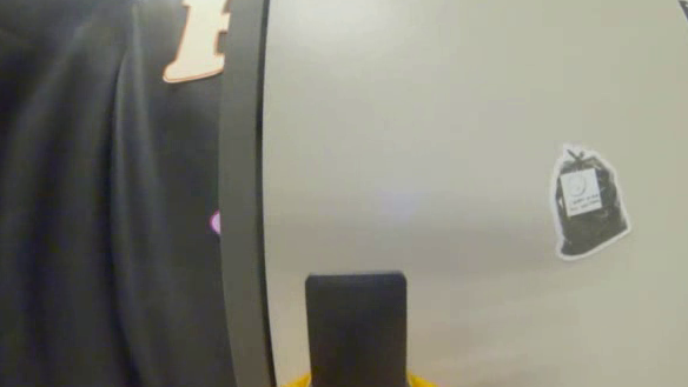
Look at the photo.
Q: Is the distance from the camera to pixel (154, 266) greater than the distance to pixel (468, 319)?
A. Yes
B. No
A: A
Q: How long would a straight line from the dark grey strip at (240, 159) to the black bag sticker at (589, 202) be?
A. 0.435 meters
B. 0.248 meters
C. 0.081 meters
D. 0.142 meters
A: D
Q: What's the depth of the dark grey strip at (240, 159) in this frame?
A. 0.144 meters
B. 0.270 meters
C. 0.041 meters
D. 0.077 meters
A: A
Q: which of pixel (217, 5) and pixel (577, 271) does the camera see from farther away
A. pixel (577, 271)
B. pixel (217, 5)
A: B
Q: In the actual world, pixel (683, 208) is how far from pixel (577, 271)?
A. 0.074 meters
B. 0.154 meters
A: A
